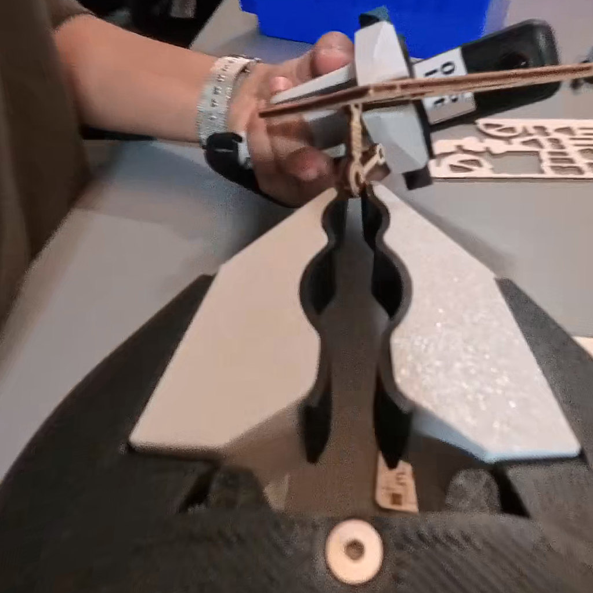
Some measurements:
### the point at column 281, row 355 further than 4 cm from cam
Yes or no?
yes

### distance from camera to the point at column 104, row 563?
5.7 cm

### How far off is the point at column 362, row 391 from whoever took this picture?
22.3 cm

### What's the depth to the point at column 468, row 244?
27.5 cm

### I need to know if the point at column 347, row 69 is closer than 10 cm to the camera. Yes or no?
no

